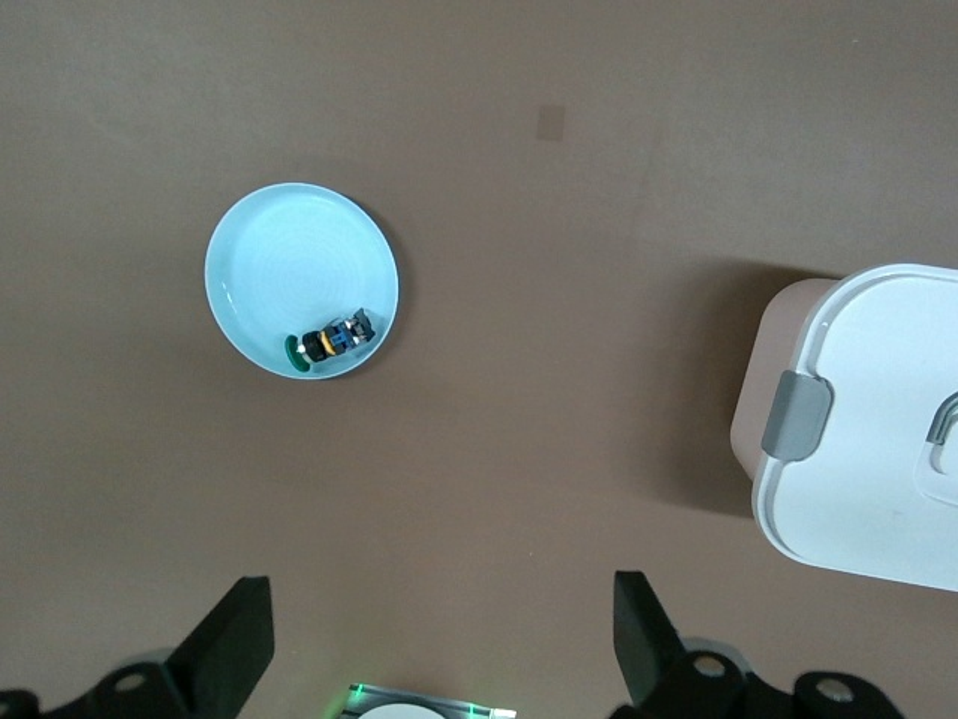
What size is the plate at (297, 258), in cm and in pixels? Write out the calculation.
True span ≈ 18.1 cm
Edges: (301, 183), (301, 378)
Span in the image = 378 - 183 = 195 px
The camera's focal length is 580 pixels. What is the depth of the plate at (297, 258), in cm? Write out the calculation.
Depth = focal length * true span / span in the image = 580 * 18.1 / 195 = 53.8 cm
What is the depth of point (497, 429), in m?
0.589
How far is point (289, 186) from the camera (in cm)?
52.5
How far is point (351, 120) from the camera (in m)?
0.520
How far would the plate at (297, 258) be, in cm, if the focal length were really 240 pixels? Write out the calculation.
Depth = focal length * true span / span in the image = 240 * 18.1 / 195 = 22.3 cm
